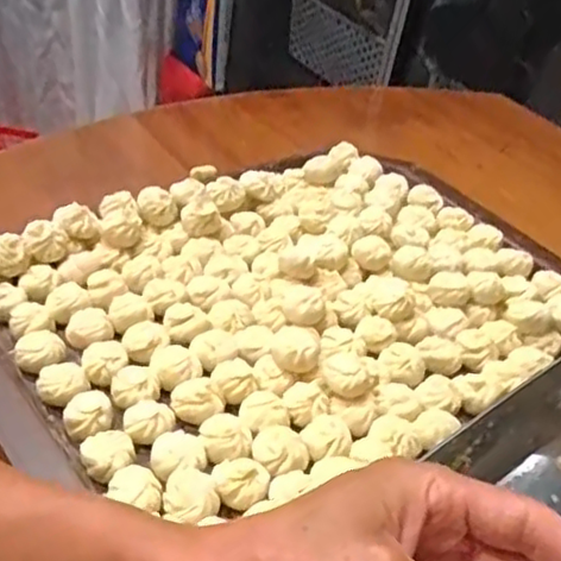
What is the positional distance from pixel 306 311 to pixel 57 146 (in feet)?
0.95

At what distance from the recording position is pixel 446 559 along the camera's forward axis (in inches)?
10.36

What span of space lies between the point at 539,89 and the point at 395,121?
41.5cm

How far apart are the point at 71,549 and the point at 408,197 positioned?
1.368 ft

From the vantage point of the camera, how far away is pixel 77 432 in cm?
37.4

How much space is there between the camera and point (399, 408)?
1.376 feet

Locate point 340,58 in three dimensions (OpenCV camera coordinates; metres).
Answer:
(0.112, -0.418, 1.390)

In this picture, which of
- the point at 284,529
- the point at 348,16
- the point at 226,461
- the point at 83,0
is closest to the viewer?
the point at 284,529

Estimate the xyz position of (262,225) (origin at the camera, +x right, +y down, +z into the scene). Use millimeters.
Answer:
(-14, -42, 546)

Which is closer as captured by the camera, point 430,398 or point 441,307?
point 430,398

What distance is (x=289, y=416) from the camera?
40.2 centimetres

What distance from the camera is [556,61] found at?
1.04 meters

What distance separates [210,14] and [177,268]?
1.12m

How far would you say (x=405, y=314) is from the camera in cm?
47.9

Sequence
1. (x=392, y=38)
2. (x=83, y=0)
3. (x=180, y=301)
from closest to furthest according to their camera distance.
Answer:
(x=180, y=301) < (x=392, y=38) < (x=83, y=0)

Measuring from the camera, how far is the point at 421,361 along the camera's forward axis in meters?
0.45

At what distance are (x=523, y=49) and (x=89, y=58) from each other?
94.6cm

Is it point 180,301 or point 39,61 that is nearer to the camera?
point 180,301

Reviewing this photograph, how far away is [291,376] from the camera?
0.42 metres

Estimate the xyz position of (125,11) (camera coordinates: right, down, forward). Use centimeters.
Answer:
(-33.5, -57.6, 156.3)

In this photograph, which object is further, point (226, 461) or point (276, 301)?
point (276, 301)

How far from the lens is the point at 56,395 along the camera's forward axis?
0.39 metres

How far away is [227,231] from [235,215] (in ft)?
0.07
